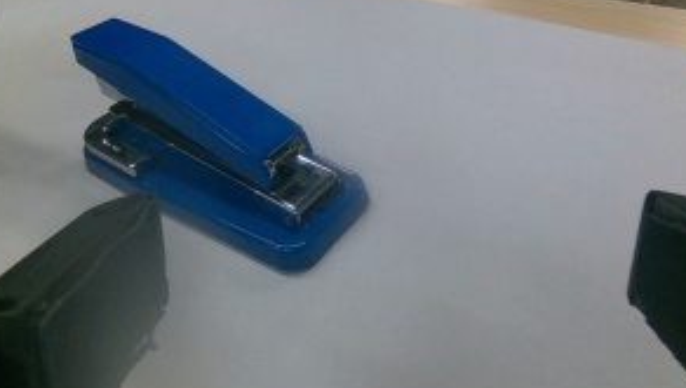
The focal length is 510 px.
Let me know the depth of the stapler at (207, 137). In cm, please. ~18cm
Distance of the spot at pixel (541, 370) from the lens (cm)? ~15cm
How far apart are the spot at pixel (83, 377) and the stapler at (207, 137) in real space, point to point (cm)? ~13cm
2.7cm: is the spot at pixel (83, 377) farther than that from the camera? yes
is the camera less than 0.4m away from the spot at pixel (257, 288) yes
